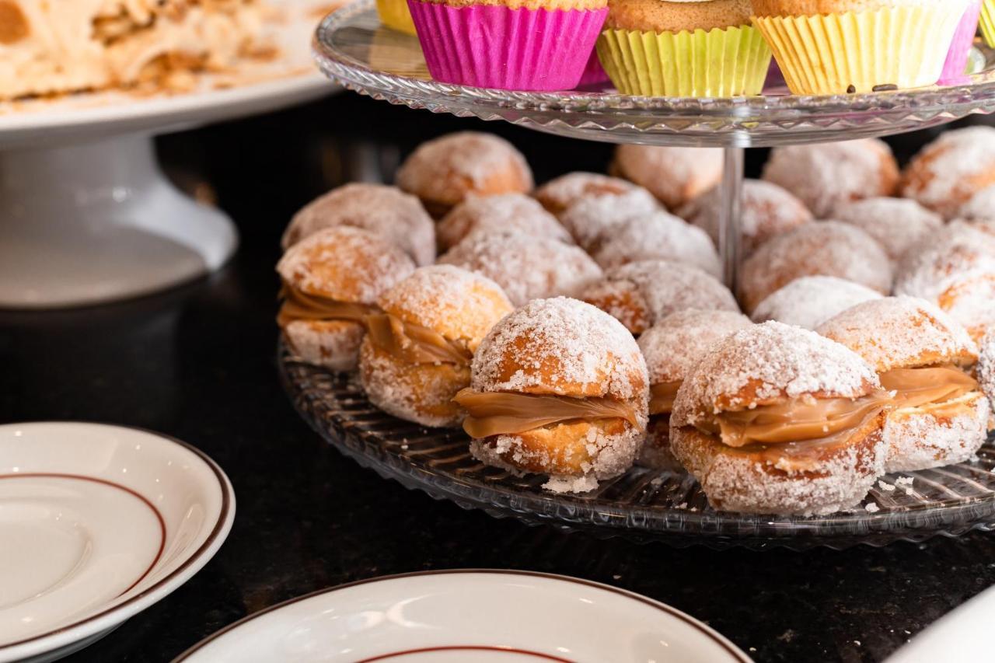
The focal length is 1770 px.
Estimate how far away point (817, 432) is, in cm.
53.7
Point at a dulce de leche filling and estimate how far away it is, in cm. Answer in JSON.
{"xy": [532, 412], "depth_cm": 57.3}
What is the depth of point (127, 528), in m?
0.57
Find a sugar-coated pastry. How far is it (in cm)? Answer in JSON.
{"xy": [780, 422], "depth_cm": 53.6}
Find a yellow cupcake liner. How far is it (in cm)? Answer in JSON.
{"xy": [863, 47], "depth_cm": 57.7}
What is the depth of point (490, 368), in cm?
58.2
